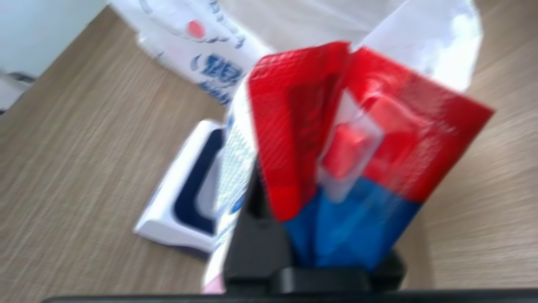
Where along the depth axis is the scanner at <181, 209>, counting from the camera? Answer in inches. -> Estimated at 7.7 in.
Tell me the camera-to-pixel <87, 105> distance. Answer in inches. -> The depth is 8.5 in.
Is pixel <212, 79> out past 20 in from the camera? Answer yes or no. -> No.
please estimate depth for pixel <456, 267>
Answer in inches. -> That's 12.3 in.
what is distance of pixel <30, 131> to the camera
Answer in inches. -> 7.4 in from the camera.
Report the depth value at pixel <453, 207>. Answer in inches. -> Roughly 13.5 in from the viewpoint.
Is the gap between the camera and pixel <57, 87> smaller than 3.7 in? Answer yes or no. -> No.
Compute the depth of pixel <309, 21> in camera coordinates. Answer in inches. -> It's 13.9 in away.
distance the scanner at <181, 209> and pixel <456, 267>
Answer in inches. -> roughly 12.4 in
